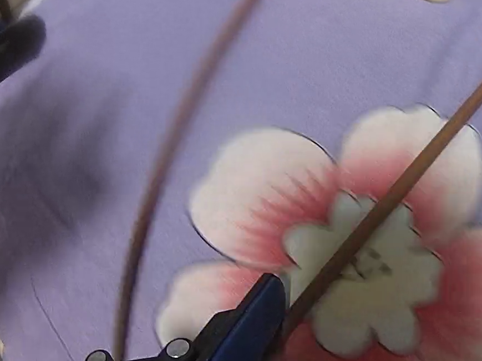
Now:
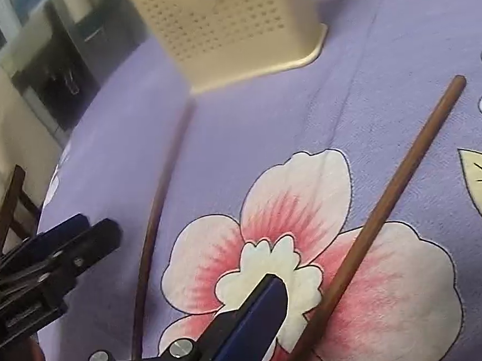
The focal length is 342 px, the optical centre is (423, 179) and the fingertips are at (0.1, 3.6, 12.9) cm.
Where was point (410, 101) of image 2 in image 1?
out of view
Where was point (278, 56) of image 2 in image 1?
out of view
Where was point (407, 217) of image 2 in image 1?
out of view
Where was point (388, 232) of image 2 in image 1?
out of view
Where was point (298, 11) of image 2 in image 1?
out of view
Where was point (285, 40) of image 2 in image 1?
out of view
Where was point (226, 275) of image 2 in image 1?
[303, 225]
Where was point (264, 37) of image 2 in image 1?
out of view
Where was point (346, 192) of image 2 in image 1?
[478, 181]
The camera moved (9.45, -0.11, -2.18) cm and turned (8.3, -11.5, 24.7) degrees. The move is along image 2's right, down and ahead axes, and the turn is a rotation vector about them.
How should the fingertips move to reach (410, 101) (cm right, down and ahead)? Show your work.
Same point in image 1: out of view, so can't triangulate
Estimated depth ≈ 19.8 cm
Right of the camera = (x − centre x) × depth / focal length = (410 − 423) × 19.8 / 342 = -0.8 cm
Down from the camera = (y − centre y) × depth / focal length = (101 − 179) × 19.8 / 342 = -4.5 cm
Offset = (right, down, depth) − fingertips = (-0.8, -4.5, 19.8) − (0.1, 3.6, 12.9) = (-0.9, -8.1, 6.9) cm
Between the fingers? no
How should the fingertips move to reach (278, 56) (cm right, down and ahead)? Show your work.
Same point in image 1: out of view, so can't triangulate
Estimated depth ≈ 23.4 cm
Right of the camera ≈ -11.1 cm
Down from the camera ≈ -9.4 cm
Offset = (right, down, depth) − fingertips = (-11.1, -9.4, 23.4) − (0.1, 3.6, 12.9) = (-11.2, -13.0, 10.5) cm
Between the fingers? no
